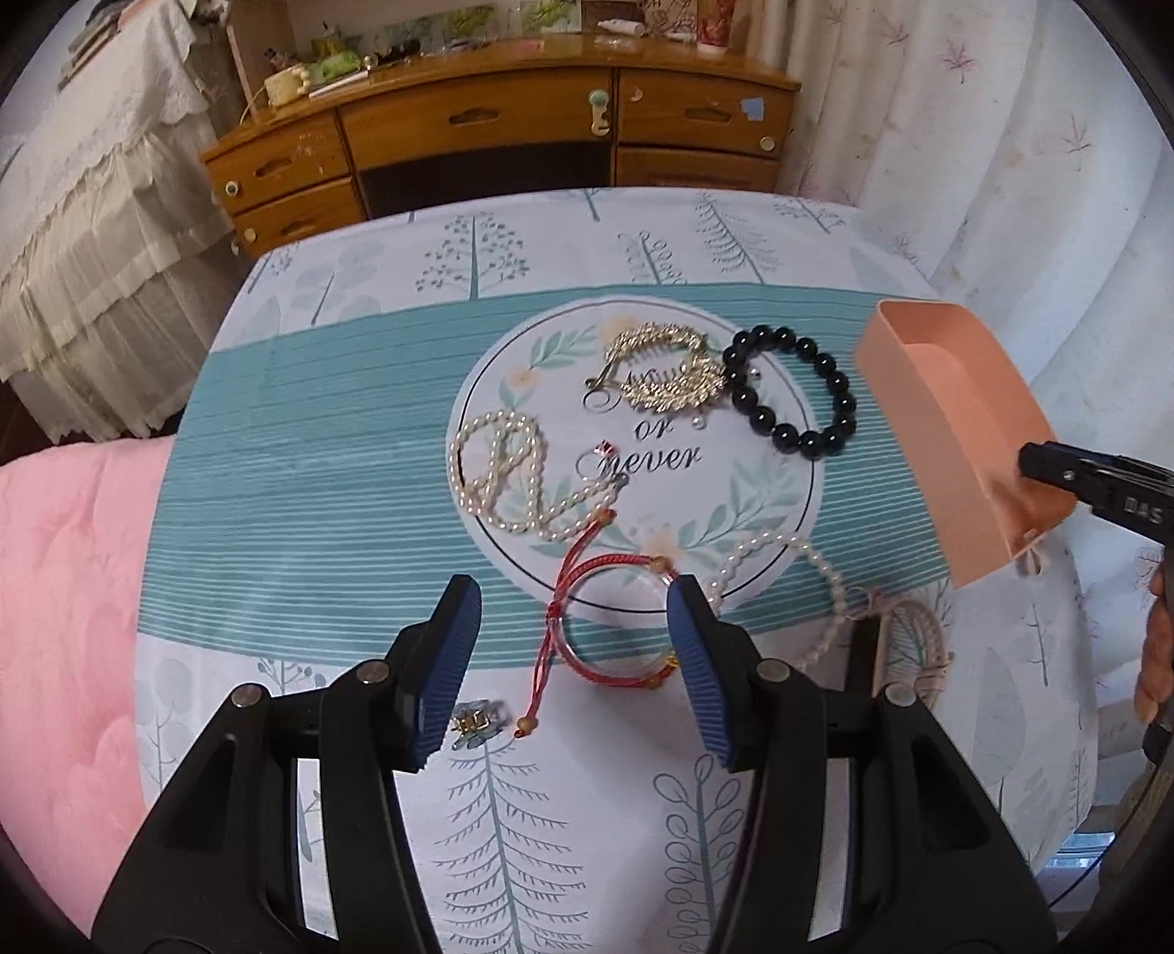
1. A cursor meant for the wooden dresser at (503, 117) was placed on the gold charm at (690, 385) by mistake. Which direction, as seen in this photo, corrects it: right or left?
left
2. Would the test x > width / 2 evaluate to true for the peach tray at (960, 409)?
yes
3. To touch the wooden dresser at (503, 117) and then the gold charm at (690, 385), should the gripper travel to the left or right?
right
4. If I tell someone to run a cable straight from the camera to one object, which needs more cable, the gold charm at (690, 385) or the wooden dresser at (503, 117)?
the wooden dresser
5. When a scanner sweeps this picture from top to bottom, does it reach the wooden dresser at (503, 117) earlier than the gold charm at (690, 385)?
yes
